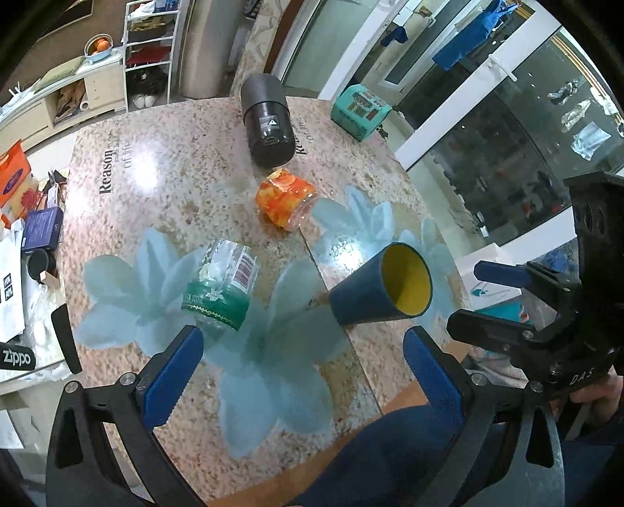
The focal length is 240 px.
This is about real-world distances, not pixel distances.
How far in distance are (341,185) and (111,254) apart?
0.36 metres

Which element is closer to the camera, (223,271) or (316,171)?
(223,271)

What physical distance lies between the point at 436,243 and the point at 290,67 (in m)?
1.64

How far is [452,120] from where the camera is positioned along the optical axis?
1.999 feet

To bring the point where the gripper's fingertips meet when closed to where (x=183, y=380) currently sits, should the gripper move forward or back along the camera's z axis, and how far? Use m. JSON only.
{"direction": "back", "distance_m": 0.045}

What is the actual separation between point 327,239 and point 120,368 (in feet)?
1.05

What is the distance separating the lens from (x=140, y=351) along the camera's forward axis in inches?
7.83

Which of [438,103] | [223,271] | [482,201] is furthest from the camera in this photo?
[438,103]

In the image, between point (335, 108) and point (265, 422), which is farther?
point (335, 108)

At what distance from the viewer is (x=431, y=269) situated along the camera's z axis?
0.42 m

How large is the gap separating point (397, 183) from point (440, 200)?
190.7cm

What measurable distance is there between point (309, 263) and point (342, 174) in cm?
19.3

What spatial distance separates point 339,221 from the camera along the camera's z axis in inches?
14.37

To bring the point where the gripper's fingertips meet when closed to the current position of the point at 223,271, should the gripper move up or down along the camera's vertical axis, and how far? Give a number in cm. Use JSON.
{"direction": "up", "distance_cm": 2.4}

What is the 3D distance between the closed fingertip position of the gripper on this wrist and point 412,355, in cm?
6.0

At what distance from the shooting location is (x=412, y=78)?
1.88 m

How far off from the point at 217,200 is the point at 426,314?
0.38 m

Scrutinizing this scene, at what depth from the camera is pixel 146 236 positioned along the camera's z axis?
24.3 cm

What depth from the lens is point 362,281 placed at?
9.27 inches

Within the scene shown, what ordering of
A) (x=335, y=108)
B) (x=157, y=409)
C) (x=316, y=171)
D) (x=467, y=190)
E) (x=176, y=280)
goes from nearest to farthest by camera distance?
(x=157, y=409) < (x=176, y=280) < (x=316, y=171) < (x=335, y=108) < (x=467, y=190)

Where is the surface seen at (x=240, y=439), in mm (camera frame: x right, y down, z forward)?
(-74, 201, 205)

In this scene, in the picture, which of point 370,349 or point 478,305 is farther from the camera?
point 478,305

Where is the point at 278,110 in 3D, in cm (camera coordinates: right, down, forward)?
(-4.2, -22.0, 30.5)

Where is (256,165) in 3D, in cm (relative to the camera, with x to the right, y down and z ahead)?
(-7.7, -14.4, 34.3)

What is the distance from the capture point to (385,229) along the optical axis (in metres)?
0.40

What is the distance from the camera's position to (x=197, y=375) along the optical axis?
0.710ft

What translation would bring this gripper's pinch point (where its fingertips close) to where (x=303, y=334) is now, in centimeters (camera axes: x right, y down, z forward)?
(-0.4, 5.6, 15.0)
